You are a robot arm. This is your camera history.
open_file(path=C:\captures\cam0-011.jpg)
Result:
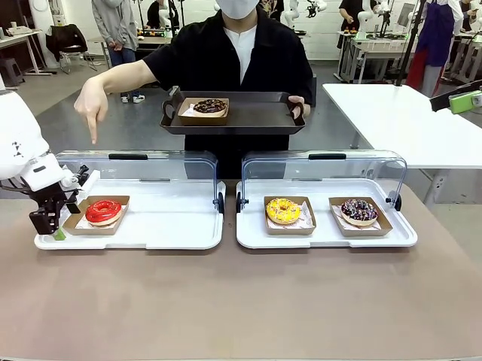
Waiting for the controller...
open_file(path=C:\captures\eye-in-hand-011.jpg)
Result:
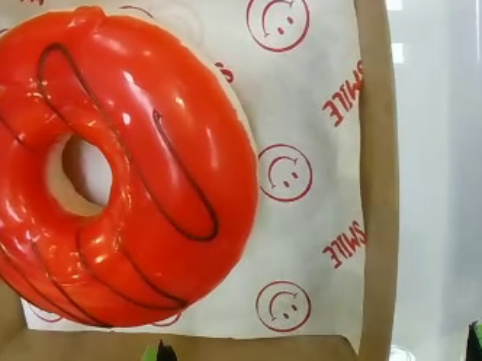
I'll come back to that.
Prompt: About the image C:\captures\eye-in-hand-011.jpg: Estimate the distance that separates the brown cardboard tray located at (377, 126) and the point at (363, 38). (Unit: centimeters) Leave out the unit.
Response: 2.4

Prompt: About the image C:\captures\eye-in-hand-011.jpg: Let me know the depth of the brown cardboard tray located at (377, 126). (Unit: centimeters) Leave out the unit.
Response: 13.0

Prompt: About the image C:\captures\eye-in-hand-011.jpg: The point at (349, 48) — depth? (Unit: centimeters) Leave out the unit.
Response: 13.7

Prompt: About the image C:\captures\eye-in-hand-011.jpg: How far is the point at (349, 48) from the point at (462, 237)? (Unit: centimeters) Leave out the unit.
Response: 6.4

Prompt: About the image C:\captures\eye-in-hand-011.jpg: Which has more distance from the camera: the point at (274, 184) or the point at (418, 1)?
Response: point at (274, 184)

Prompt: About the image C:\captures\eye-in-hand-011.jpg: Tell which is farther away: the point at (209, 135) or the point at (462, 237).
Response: point at (462, 237)

